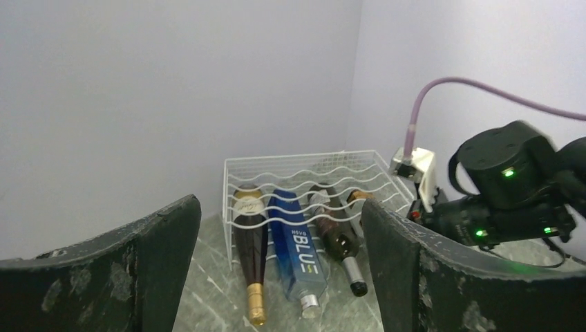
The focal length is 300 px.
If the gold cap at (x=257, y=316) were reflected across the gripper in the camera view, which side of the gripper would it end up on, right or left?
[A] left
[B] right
[B]
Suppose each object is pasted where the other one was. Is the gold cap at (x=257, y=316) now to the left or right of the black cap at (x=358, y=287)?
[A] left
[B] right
[B]
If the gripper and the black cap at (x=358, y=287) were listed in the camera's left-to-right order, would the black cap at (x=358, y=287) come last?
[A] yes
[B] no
[A]
